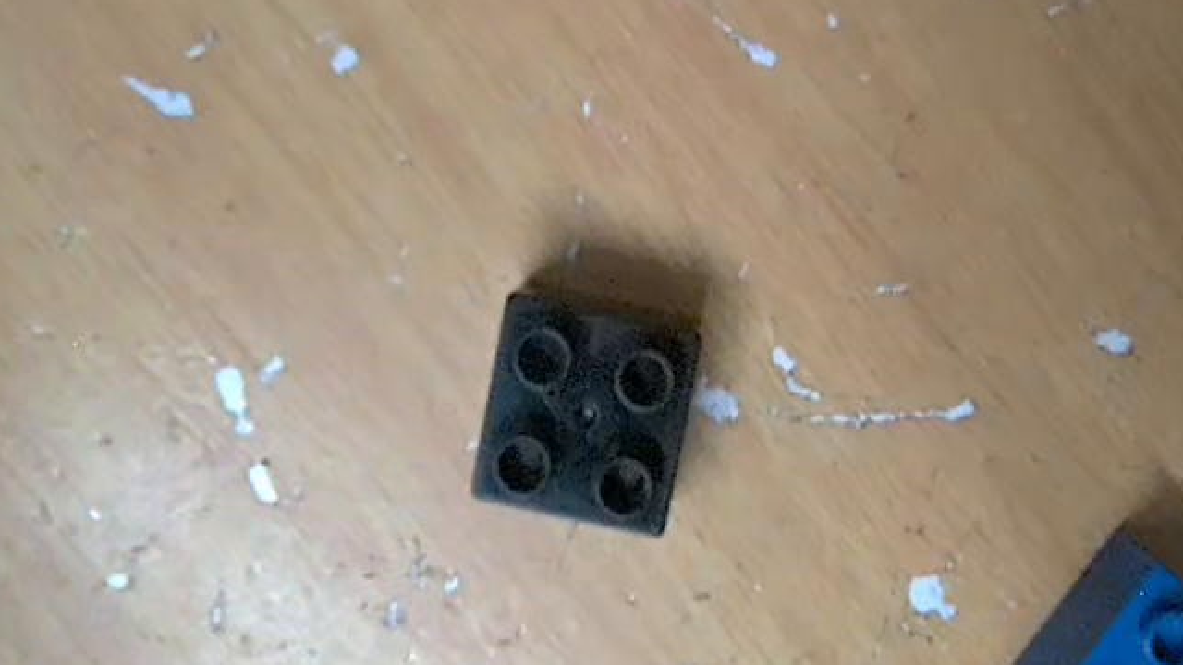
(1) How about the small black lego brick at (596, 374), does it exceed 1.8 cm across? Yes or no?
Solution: yes
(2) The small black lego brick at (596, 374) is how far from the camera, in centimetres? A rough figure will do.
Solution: The range from the camera to the small black lego brick at (596, 374) is 19 cm.
